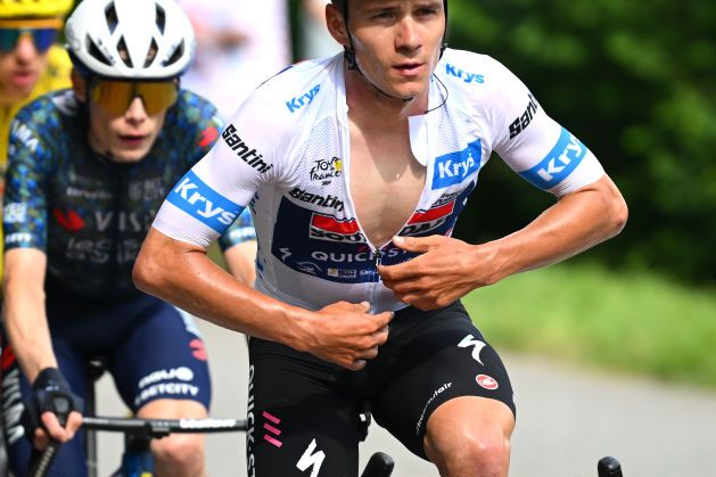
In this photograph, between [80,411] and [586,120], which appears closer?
[80,411]

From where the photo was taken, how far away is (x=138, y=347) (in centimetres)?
1156

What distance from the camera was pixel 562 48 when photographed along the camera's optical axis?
32390mm

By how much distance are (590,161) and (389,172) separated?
530 mm

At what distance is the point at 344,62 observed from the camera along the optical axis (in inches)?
376

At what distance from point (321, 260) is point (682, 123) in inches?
786

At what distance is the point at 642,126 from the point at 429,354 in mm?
22155

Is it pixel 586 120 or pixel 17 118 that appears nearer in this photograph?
pixel 17 118

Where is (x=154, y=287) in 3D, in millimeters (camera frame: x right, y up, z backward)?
(-483, -116, -9257)

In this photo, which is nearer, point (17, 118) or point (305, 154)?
point (305, 154)

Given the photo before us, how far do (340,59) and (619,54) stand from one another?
21.3 m

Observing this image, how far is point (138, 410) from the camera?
37.1 feet

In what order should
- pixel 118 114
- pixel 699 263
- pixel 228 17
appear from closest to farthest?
pixel 118 114 → pixel 228 17 → pixel 699 263

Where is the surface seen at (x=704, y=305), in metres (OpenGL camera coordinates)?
(2.16, -0.42, -24.44)

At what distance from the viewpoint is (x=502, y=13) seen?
3397cm

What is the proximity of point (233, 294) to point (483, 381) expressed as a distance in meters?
0.68

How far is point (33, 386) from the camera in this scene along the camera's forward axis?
10.2m

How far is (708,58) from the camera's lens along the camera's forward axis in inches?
1189

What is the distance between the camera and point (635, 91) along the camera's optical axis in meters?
33.1

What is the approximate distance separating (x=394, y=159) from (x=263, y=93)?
0.36 metres

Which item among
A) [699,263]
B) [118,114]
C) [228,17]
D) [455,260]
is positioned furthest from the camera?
[699,263]

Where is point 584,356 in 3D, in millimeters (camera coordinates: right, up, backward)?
(1344, -703, -23206)

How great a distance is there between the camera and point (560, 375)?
22.5 meters
